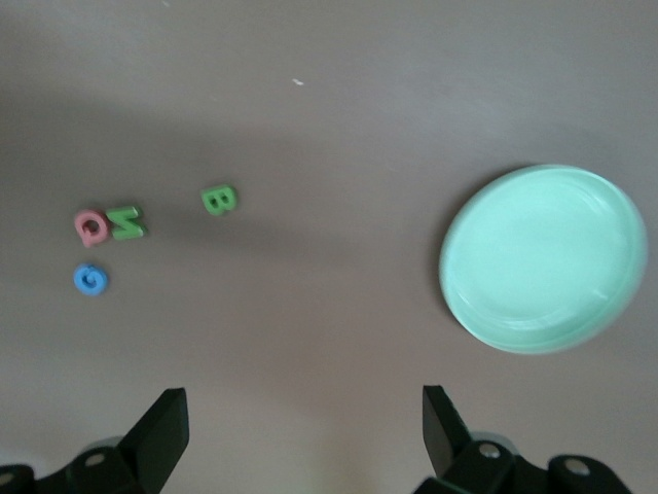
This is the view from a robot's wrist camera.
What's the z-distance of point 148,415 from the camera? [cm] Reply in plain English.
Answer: Point 148,415 appears at a camera distance of 12.6 centimeters.
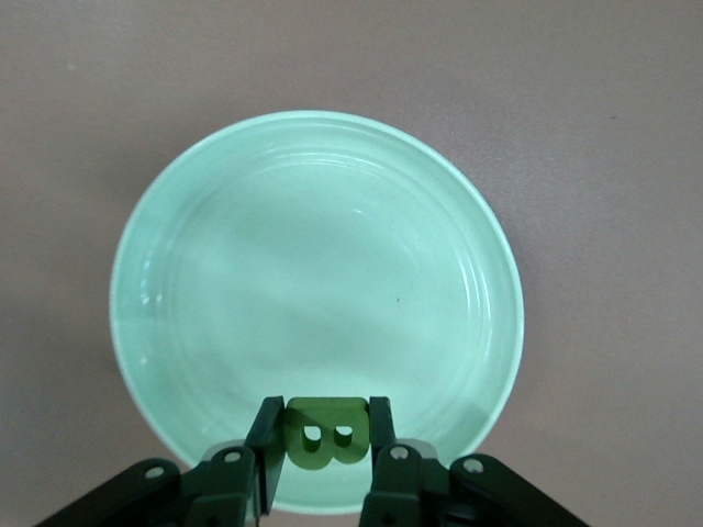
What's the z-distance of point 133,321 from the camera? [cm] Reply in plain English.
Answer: Point 133,321 appears at a camera distance of 21.5 centimeters.
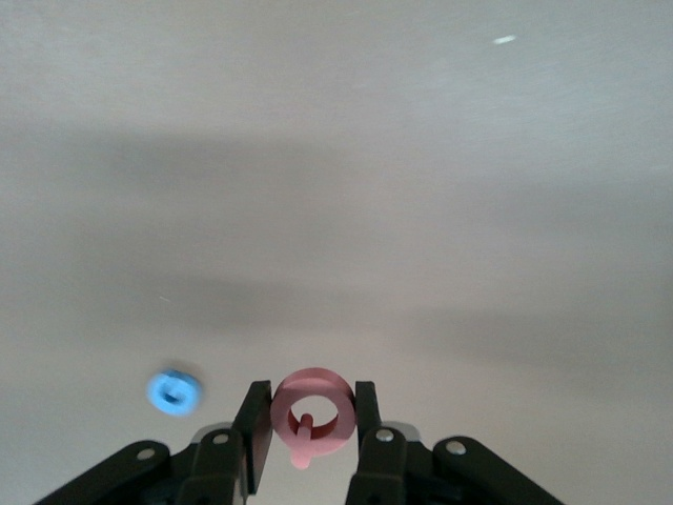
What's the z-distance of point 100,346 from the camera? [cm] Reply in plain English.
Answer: Point 100,346 appears at a camera distance of 27.7 centimeters.
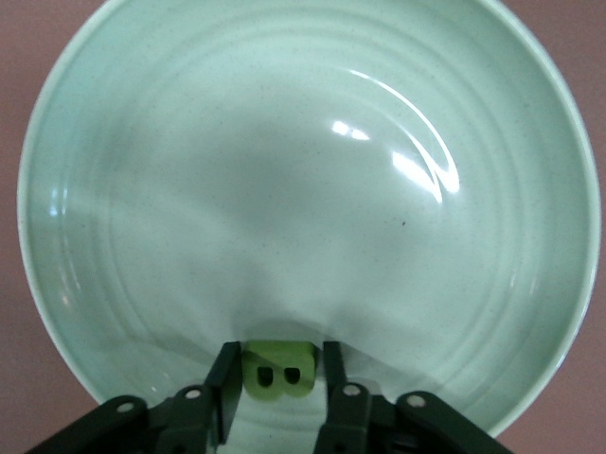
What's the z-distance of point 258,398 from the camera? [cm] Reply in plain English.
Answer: Point 258,398 appears at a camera distance of 14.8 centimeters.
